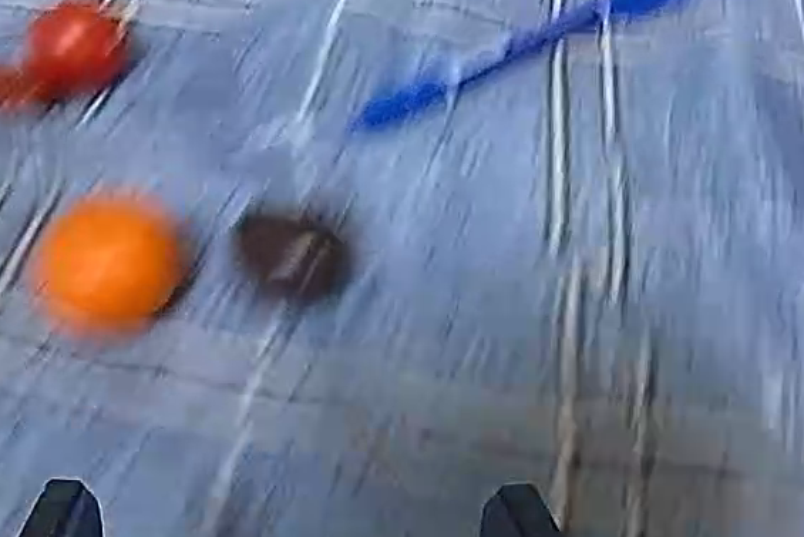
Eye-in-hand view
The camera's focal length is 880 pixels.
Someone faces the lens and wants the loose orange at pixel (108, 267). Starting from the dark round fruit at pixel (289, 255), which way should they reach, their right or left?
right
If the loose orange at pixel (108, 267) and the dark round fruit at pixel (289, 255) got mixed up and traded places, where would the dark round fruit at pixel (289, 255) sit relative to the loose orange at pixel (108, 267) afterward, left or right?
left
